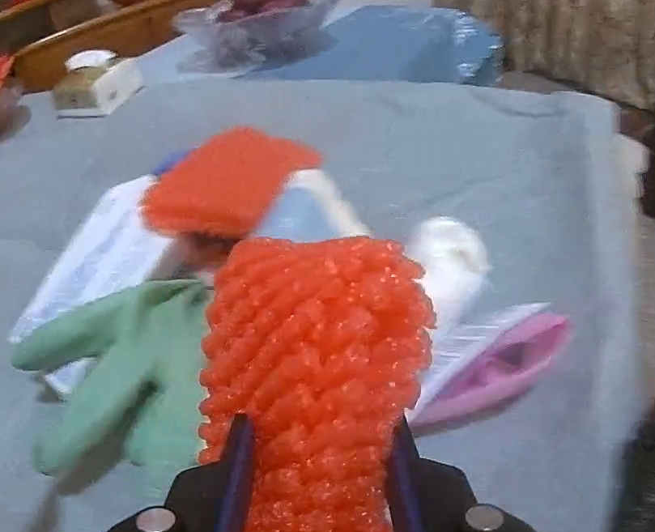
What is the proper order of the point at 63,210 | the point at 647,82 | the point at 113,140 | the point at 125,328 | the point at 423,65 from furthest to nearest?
the point at 647,82 → the point at 423,65 → the point at 113,140 → the point at 63,210 → the point at 125,328

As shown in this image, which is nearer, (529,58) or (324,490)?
(324,490)

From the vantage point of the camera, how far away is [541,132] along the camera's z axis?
0.399 metres

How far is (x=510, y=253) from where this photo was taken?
0.974ft

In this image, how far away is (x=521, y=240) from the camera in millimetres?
305

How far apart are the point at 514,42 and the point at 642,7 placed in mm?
702

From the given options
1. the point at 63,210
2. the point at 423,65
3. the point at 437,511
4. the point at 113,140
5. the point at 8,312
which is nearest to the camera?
the point at 437,511

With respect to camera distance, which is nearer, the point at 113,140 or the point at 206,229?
the point at 206,229

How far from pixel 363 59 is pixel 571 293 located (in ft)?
1.760

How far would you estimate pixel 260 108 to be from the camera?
20.34 inches

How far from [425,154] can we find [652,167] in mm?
1046

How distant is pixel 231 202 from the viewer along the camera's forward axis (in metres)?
0.243

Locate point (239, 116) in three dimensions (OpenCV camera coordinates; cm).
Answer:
(-9.4, -16.3, 51.6)

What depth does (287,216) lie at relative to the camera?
22.1 centimetres

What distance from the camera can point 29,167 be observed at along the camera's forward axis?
1.723 feet

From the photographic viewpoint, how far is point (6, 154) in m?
0.580

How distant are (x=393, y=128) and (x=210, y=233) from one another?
253 mm

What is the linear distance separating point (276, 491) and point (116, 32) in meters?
1.454

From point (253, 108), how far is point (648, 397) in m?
0.463

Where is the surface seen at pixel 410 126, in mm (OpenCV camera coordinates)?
(76, -127, 437)

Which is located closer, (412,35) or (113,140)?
(113,140)

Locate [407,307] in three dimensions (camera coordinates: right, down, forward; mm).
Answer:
(16, 8, 101)

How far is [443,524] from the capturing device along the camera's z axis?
7.4 cm
